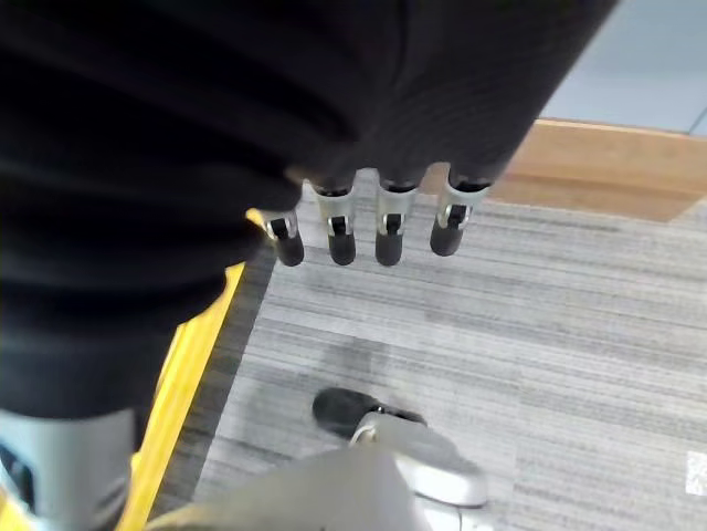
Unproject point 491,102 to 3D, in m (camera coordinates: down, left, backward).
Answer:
(-0.035, -0.030, -0.069)

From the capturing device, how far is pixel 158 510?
1.785ft

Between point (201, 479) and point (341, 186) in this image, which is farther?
point (201, 479)

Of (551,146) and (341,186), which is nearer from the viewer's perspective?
(341,186)

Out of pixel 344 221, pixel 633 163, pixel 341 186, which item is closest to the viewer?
pixel 341 186

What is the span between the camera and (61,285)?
66 millimetres

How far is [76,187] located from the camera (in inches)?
2.39

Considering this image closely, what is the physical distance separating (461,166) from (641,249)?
0.696 metres

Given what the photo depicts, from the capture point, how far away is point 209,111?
46 millimetres

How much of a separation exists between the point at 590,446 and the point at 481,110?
2.042 ft

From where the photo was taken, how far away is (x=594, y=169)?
1.762 ft

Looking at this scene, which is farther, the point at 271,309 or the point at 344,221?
the point at 271,309

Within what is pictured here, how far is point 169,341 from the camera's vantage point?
66 mm

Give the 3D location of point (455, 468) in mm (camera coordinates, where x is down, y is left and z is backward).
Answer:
(160, -102, -301)

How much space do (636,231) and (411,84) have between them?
2.446 ft

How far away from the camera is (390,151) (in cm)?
9.0

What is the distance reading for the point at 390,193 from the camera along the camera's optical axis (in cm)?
14.9

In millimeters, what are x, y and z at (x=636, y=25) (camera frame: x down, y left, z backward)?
(-251, -294, -335)

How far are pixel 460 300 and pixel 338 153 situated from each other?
0.569 m

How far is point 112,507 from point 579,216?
0.748 m

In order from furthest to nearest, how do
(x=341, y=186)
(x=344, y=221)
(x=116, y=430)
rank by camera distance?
(x=344, y=221), (x=341, y=186), (x=116, y=430)

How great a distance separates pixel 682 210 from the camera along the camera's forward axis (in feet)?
1.883

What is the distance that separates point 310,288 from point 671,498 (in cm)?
61.6
